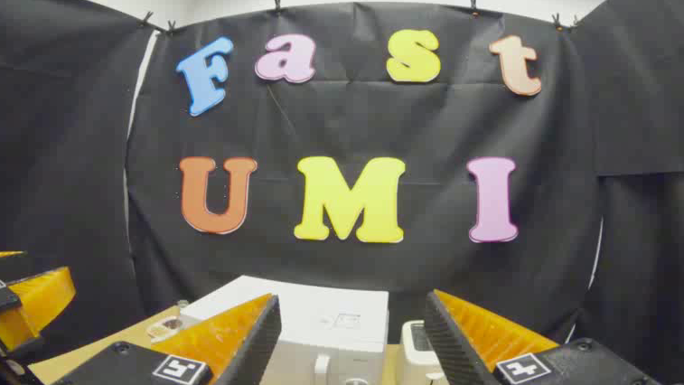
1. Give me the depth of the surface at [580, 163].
0.753m
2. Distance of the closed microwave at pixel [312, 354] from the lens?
0.425m
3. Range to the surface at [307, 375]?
0.429m
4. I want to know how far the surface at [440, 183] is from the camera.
0.881m
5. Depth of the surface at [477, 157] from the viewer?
0.855m
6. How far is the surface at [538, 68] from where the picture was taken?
0.807m
